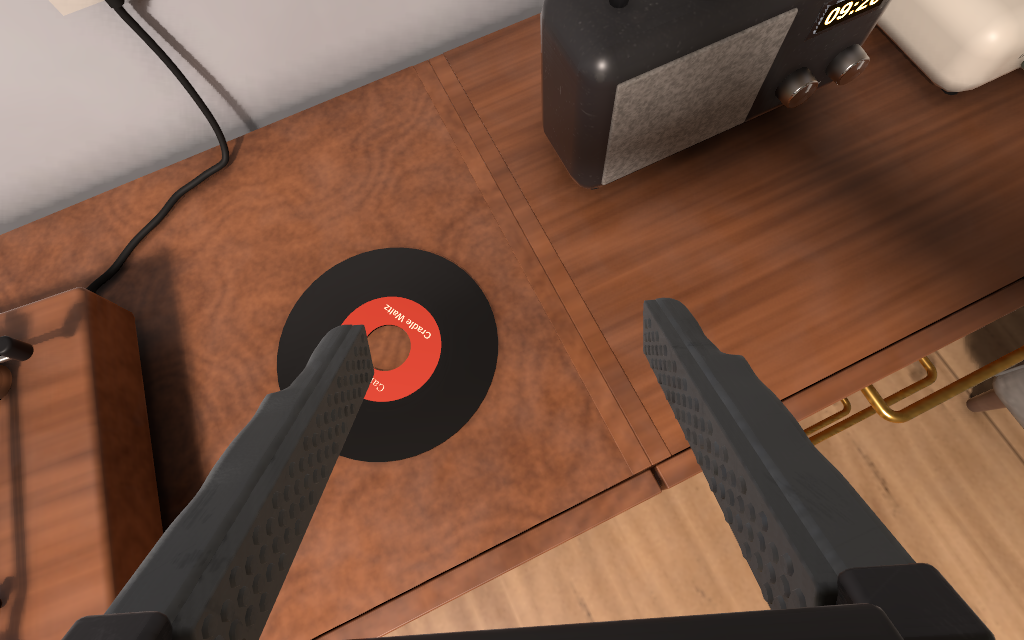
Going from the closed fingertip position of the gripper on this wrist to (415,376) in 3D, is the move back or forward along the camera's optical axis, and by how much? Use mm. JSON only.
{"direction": "forward", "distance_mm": 265}

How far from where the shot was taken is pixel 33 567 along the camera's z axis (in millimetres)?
336

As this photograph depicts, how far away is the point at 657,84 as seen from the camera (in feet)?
1.194

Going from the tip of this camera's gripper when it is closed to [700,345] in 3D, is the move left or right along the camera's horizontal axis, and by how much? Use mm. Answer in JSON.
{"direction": "right", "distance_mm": 46}

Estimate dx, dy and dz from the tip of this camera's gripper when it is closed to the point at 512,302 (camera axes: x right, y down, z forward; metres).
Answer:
(0.002, -0.019, 0.284)

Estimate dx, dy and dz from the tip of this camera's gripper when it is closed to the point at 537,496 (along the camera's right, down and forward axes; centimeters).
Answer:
(2.0, 12.0, 23.2)

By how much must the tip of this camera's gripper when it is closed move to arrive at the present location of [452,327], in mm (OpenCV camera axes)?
(-45, 1, 277)

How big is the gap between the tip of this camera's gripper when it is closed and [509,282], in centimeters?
29.2

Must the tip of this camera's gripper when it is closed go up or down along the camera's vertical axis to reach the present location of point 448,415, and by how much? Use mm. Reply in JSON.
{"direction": "down", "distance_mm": 66}

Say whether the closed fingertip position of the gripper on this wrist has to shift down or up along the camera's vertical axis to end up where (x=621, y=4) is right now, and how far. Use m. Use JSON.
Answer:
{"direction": "up", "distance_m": 0.197}

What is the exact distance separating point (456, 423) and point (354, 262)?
0.530 feet

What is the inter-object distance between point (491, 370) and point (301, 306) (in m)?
0.165

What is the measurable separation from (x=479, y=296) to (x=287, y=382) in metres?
0.163

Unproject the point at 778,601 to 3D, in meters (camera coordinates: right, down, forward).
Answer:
(0.039, 0.041, 0.083)

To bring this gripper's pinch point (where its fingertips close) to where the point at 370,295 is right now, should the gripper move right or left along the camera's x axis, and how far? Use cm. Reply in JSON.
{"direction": "left", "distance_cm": 11.3}

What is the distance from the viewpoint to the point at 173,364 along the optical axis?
0.451m

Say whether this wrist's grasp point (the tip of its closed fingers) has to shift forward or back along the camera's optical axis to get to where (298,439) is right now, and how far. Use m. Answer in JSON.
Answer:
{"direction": "back", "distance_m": 0.055}

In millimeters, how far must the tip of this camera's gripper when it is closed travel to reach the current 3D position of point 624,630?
115

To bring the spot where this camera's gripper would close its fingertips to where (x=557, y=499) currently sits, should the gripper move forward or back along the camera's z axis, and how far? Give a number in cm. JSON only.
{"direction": "forward", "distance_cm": 23.1}

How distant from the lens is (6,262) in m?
0.492
